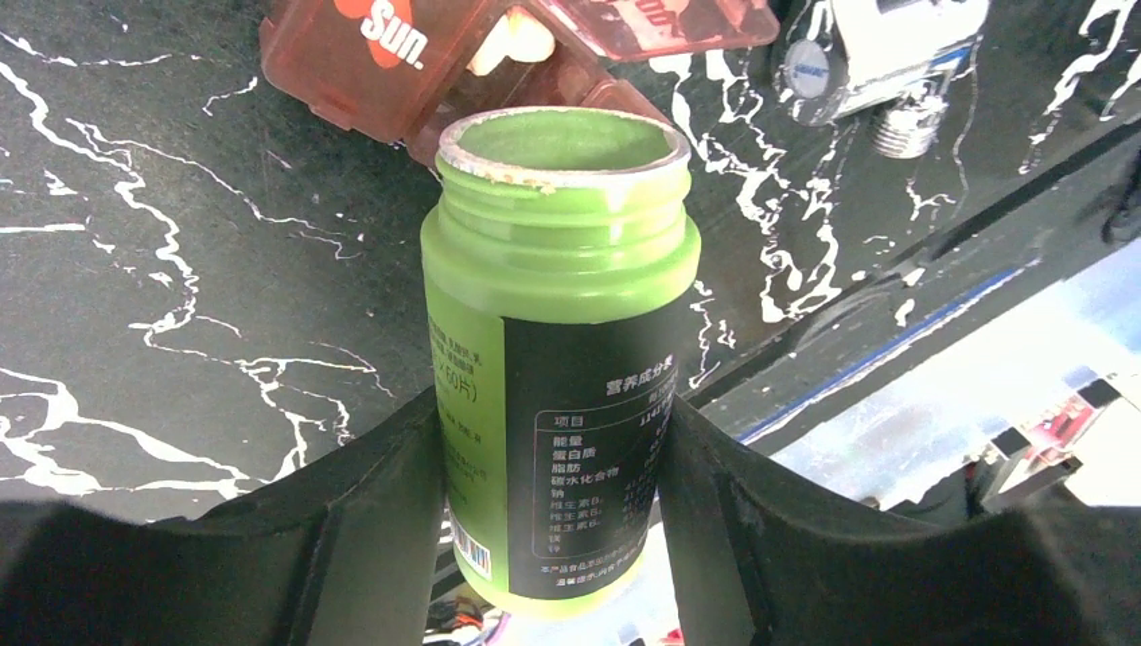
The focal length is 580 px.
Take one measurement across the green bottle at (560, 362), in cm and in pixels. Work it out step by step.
True size ≈ 4.3 cm
Edge pixels: (433, 362), (674, 362)
Size in the image = 674 - 433 = 241 px
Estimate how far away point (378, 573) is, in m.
0.088
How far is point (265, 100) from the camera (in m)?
0.123
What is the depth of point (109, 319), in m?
0.146
